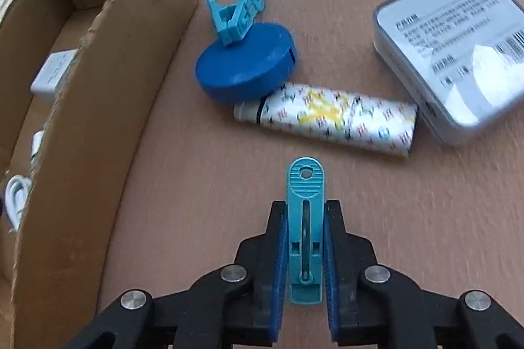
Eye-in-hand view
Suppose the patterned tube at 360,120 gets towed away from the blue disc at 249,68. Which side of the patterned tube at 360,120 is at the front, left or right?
right
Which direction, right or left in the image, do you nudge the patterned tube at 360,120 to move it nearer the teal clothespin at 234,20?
left
